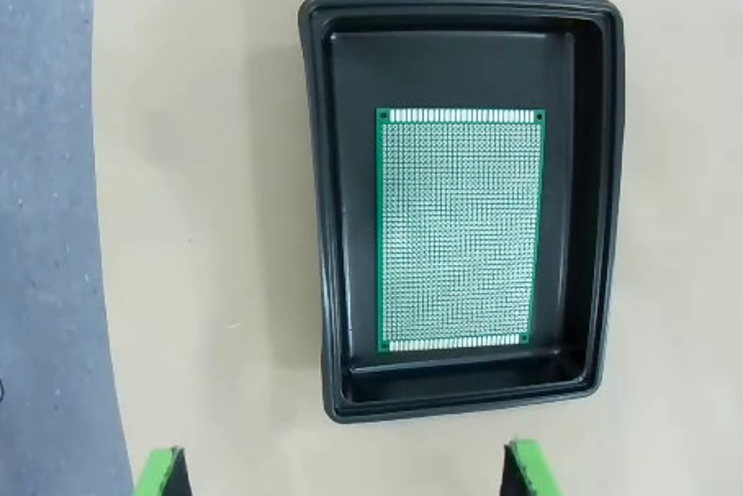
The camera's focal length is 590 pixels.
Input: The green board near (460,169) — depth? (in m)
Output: 0.265
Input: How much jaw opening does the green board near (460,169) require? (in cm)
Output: 7.8
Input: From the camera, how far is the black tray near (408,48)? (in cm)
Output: 24.4
